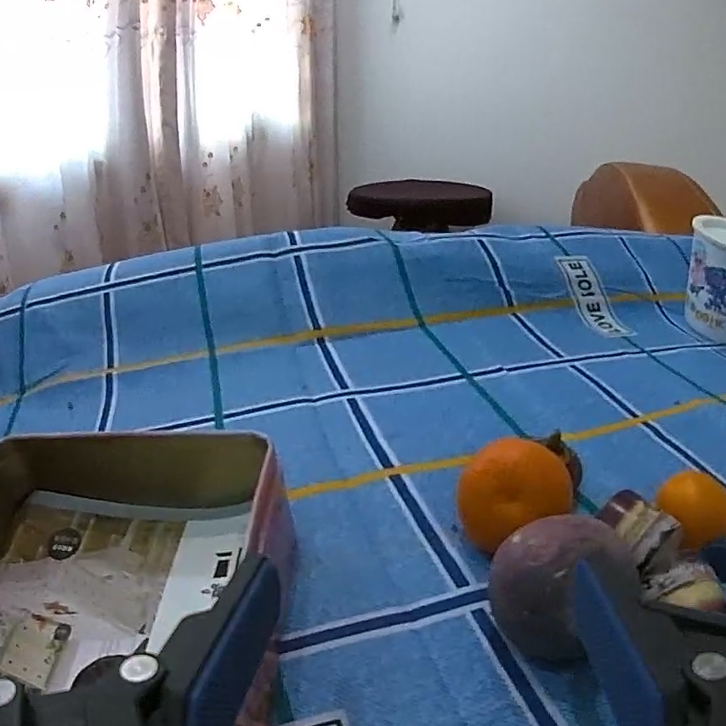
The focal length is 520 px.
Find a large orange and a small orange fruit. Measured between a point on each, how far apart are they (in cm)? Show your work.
Large orange: pixel (512, 484), depth: about 19.3 cm
Small orange fruit: pixel (695, 499), depth: about 19.6 cm
Gap in the image plane: about 8.2 cm
Depth gap = 19.6 - 19.3 = 0.3 cm
Distance = sqrt(gap in the image plane^2 + depth gap^2) = sqrt(8.2^2 + 0.3^2) = 8.2 cm
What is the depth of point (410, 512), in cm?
22.6
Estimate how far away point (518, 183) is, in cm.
227.0
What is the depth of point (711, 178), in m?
2.04
